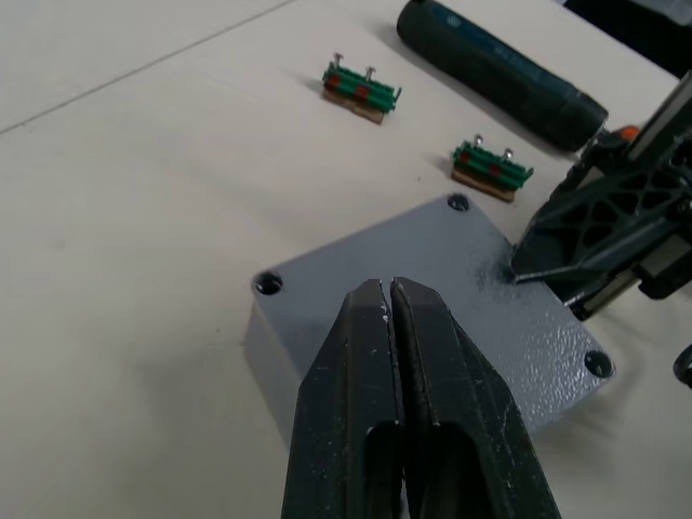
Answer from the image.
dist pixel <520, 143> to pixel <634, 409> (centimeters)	18.4
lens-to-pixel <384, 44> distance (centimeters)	31.5
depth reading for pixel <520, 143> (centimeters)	30.1
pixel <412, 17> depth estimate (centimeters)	30.2
